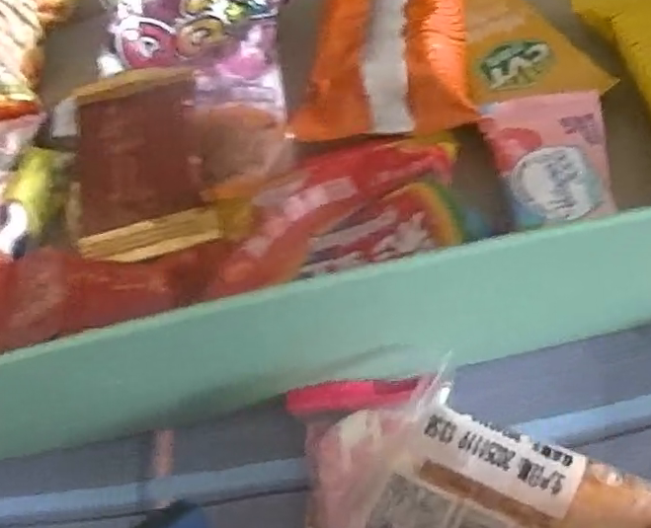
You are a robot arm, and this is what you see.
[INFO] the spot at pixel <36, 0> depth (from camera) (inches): 11.8
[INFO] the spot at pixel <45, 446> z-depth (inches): 8.5
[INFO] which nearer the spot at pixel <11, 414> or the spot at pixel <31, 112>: spot at pixel <11, 414>
